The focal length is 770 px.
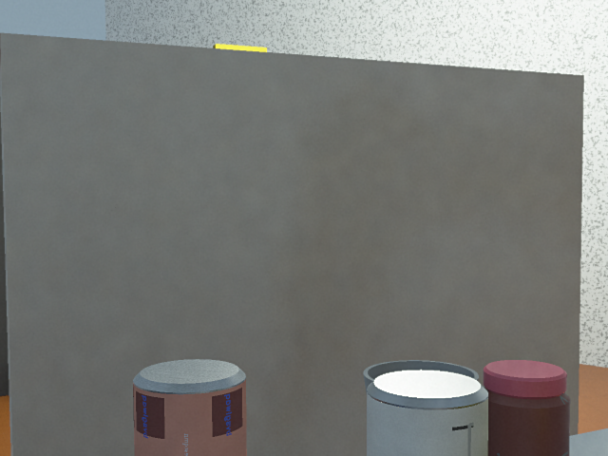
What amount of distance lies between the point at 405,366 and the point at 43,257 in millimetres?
370

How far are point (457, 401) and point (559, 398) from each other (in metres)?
0.18

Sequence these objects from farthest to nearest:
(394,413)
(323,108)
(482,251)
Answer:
(482,251) > (323,108) > (394,413)

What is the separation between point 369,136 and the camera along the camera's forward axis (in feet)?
2.97

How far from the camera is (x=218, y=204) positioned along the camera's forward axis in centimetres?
82.7

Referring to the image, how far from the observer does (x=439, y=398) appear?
39.7 centimetres

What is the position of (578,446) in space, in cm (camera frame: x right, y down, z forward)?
(23.9, 19.1, 67.5)

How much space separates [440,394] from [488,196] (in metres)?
0.62

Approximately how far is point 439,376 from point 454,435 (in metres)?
0.05

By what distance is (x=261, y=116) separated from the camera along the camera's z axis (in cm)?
84.4

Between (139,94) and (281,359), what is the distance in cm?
32.9

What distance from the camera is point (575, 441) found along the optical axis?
69.0 centimetres

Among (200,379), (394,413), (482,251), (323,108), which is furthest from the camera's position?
(482,251)

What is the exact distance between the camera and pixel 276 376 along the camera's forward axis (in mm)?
869

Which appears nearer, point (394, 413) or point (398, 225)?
point (394, 413)

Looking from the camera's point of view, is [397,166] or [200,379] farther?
[397,166]

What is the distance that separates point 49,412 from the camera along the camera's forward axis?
0.76 metres

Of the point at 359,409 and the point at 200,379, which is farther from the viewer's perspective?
the point at 359,409

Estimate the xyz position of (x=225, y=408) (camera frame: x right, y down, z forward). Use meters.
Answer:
(-0.044, 0.102, 0.435)

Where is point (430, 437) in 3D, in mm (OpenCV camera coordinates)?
(65, 107, 394)

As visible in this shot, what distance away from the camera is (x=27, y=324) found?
0.75 m

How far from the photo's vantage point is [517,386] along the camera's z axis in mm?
542

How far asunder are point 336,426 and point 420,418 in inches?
20.86
